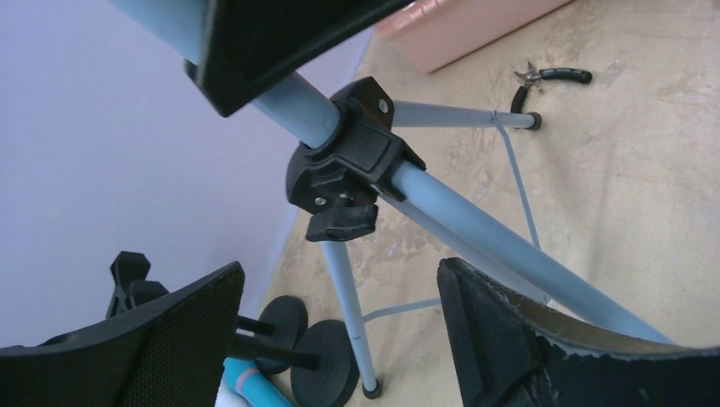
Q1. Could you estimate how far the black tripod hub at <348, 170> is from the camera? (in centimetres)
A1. Looks like 13.0 centimetres.

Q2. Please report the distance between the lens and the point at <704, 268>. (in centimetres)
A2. Close to 25.8 centimetres.

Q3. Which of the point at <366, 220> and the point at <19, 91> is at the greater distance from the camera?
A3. Farther: the point at <19, 91>

